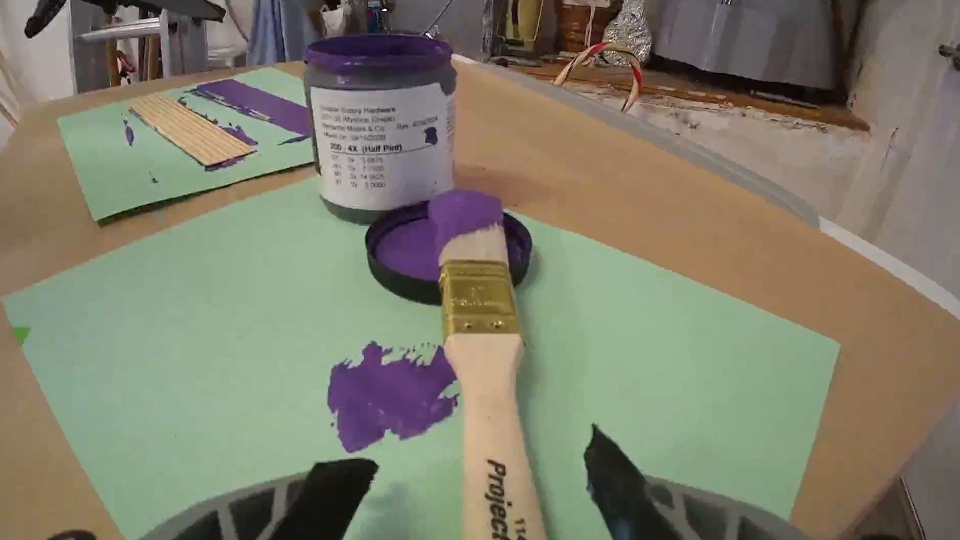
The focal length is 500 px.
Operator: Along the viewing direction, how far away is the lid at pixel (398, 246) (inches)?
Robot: 9
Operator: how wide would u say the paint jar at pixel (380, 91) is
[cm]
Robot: 7
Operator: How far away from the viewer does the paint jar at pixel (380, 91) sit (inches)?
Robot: 8
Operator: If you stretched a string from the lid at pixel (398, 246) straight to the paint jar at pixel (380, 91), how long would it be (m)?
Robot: 0.07
